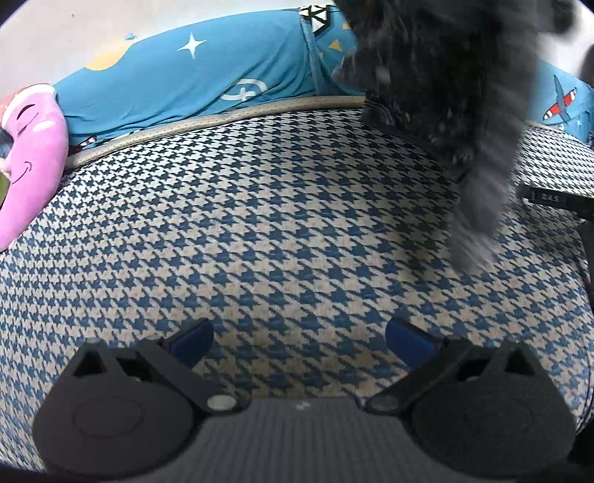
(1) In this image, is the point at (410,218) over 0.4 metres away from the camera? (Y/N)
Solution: N
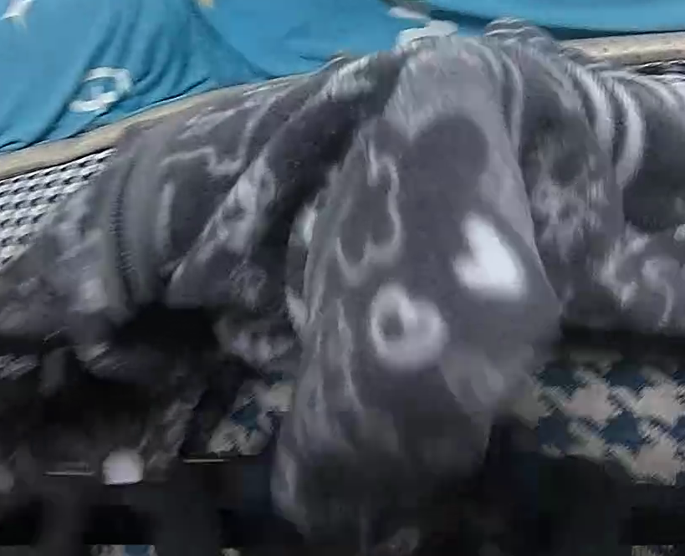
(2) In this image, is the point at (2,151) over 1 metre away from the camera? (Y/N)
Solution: N
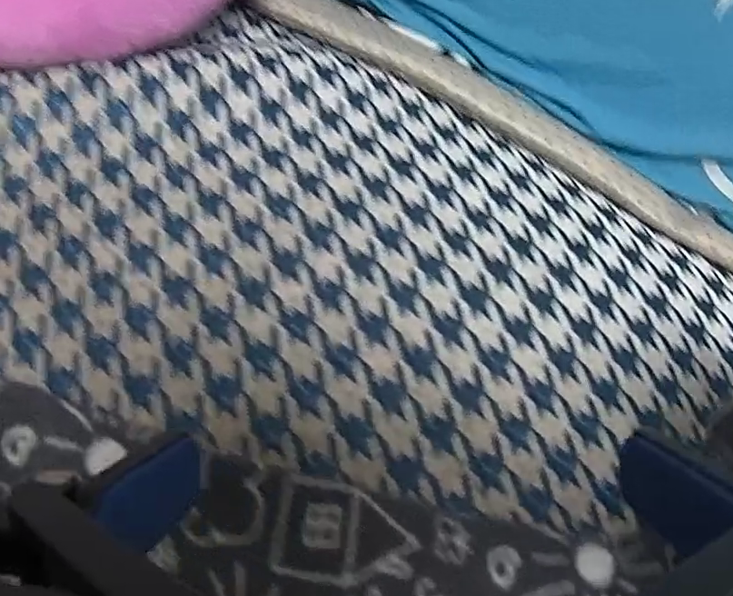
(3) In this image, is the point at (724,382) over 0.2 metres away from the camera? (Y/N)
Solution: Y
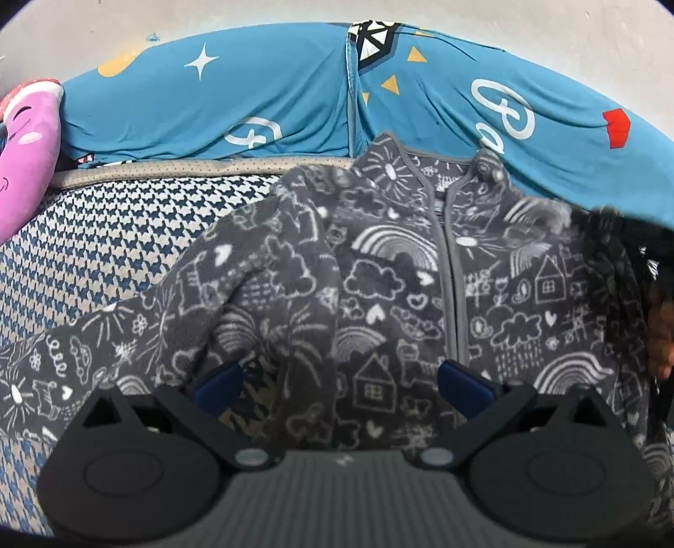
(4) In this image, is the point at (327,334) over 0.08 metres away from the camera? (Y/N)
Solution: Y
